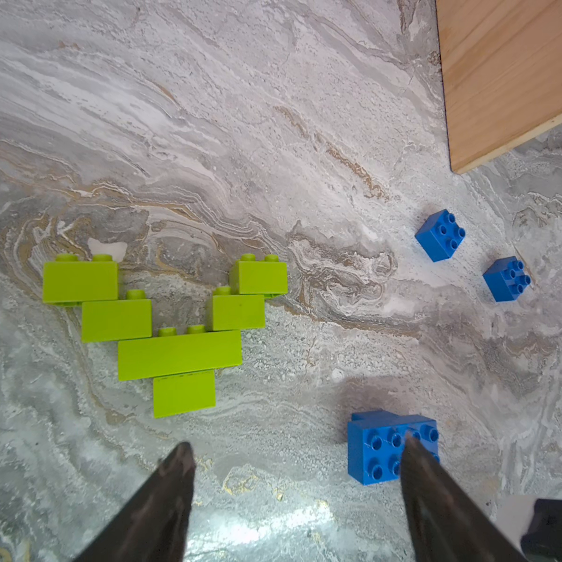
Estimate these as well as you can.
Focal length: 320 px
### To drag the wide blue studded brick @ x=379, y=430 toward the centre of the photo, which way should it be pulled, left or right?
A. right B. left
B. left

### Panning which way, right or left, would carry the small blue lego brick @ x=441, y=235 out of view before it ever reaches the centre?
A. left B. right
A. left

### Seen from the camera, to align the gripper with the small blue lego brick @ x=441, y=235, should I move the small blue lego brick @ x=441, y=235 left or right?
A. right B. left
B. left

